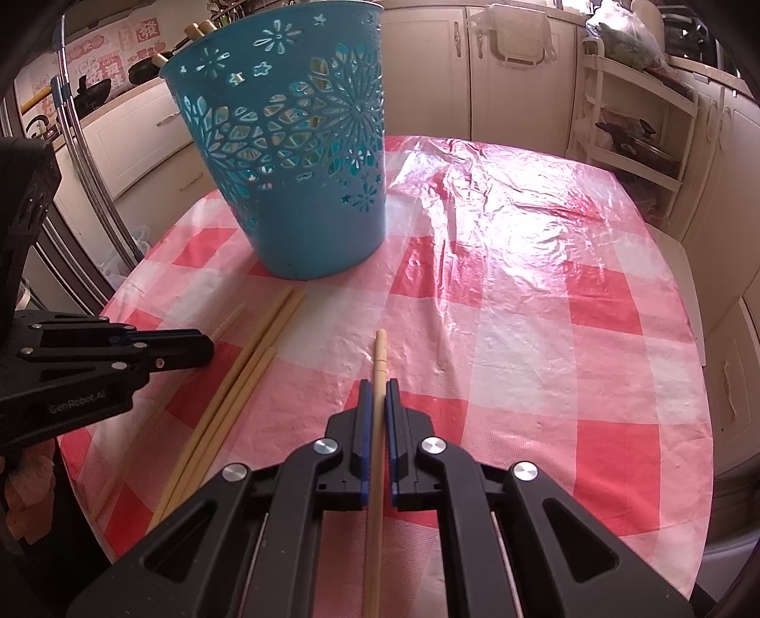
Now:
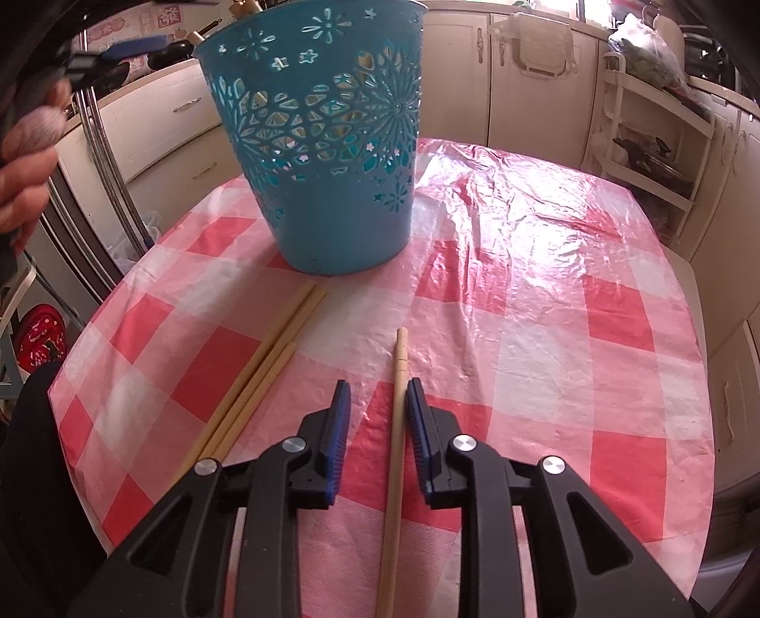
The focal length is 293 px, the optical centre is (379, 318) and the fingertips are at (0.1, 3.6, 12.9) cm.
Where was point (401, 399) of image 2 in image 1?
[380, 400]
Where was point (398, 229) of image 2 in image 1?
[371, 229]
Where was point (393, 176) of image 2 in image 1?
[359, 177]
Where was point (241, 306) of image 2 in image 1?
[224, 315]
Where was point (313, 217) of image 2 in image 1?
[284, 223]
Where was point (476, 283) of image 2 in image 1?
[451, 276]
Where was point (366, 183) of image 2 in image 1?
[332, 186]
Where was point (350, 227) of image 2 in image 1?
[321, 231]
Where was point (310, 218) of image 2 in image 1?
[282, 225]
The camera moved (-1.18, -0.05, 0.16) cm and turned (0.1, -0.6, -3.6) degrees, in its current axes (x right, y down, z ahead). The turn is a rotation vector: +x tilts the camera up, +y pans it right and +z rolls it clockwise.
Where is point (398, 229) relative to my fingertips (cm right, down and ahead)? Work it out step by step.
Match in image 1: (371, 229)
Lens distortion: too large to triangulate
Depth by eye ~ 17.7 cm
Right of the camera = (x - centre x) * depth / focal length = (398 - 379) * 17.7 / 293 = 1.1 cm
Down from the camera = (y - centre y) * depth / focal length = (229 - 318) * 17.7 / 293 = -5.4 cm
Offset = (right, down, depth) - fingertips = (1.1, -5.4, 17.7) - (0.1, 3.6, 12.9) = (1.0, -9.0, 4.8) cm
Between the fingers? no
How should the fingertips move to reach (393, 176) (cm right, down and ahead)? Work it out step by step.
Match in image 1: (359, 177)
Lens distortion: too large to triangulate
Depth by eye ~ 14.3 cm
Right of the camera ~ 0.7 cm
Down from the camera ~ -7.5 cm
Offset = (right, down, depth) - fingertips = (0.7, -7.5, 14.3) - (0.1, 3.6, 12.9) = (0.6, -11.1, 1.4) cm
Between the fingers? no
